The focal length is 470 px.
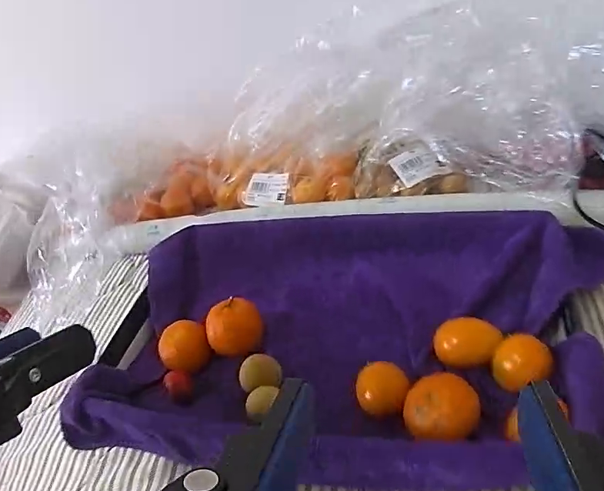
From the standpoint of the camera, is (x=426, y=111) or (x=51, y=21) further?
(x=51, y=21)

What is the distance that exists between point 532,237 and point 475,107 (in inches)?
5.96

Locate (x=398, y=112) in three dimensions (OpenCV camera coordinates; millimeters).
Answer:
(91, -132, 449)

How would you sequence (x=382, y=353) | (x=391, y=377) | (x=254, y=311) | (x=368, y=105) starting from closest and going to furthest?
(x=391, y=377) < (x=382, y=353) < (x=254, y=311) < (x=368, y=105)

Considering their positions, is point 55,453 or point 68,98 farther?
point 68,98

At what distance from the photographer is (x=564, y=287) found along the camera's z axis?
26.4 centimetres

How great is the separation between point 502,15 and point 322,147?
23.1 cm

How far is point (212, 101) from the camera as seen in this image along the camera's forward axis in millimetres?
557

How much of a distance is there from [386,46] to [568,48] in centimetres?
20.9

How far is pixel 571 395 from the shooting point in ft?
0.700

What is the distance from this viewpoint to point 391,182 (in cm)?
43.3

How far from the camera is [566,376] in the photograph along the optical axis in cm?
22.5

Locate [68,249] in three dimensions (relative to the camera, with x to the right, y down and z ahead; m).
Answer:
(-0.253, 0.001, 0.465)

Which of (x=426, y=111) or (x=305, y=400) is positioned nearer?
(x=305, y=400)

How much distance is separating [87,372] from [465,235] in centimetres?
30.7

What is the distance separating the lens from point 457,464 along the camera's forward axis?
8.00 inches

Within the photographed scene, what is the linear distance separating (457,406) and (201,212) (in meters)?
0.396

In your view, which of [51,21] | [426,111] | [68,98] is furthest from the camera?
[68,98]

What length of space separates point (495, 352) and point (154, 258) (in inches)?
12.02

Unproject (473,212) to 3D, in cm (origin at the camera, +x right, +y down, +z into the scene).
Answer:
(13.3, -2.6, 35.1)

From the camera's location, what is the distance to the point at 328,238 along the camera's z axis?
0.399 meters

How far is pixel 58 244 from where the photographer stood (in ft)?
1.541

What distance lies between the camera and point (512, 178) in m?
0.365
